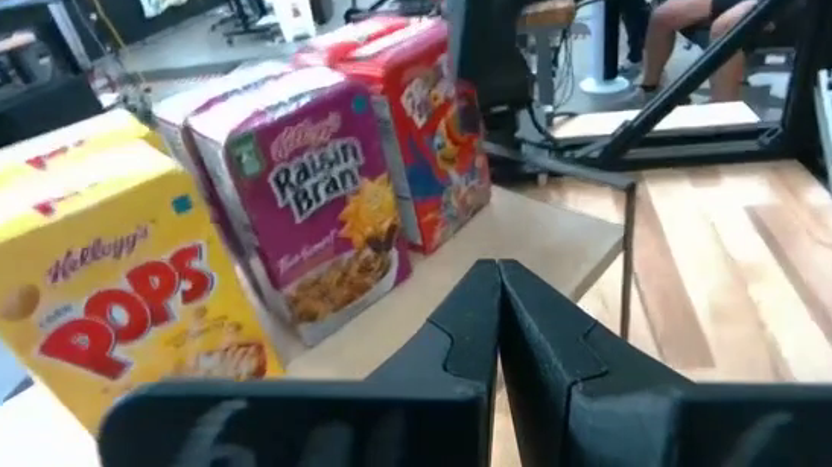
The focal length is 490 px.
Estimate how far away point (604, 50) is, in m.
2.941
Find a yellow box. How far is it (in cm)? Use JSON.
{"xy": [107, 291], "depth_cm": 17.8}
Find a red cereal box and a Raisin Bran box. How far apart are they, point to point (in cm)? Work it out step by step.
Red cereal box: at (329, 47), depth ≈ 28.2 cm
Raisin Bran box: at (289, 146), depth ≈ 21.6 cm
Offset in the image plane ≈ 6.3 cm
Depth offset = 28.2 - 21.6 = 6.6 cm
Straight-line distance = √(offset in the image plane² + depth offset²) = √(6.3² + 6.6²) = 9.1 cm
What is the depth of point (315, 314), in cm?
25.2
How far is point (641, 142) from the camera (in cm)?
65.6
